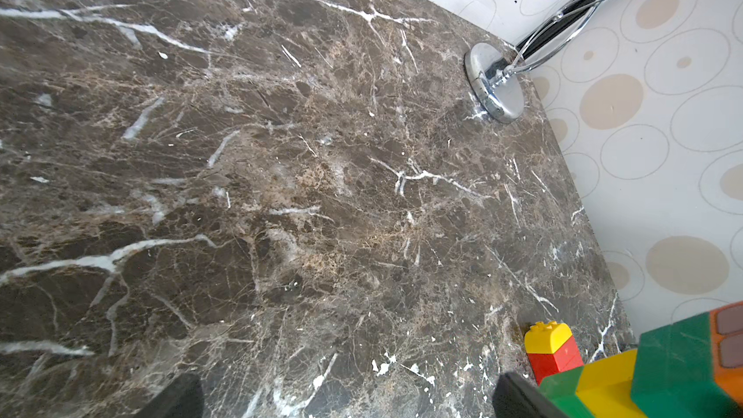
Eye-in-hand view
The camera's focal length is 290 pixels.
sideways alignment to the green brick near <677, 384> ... right: 17.1 cm
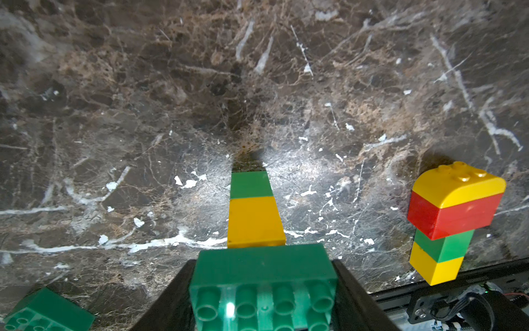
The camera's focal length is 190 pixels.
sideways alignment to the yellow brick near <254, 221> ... left: 0.5 cm
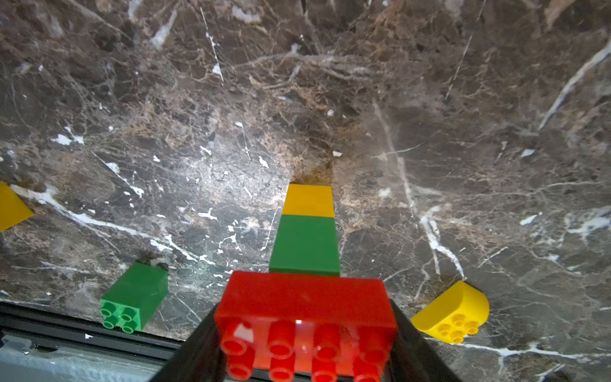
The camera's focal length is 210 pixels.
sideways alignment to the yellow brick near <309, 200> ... right: 0.2 cm
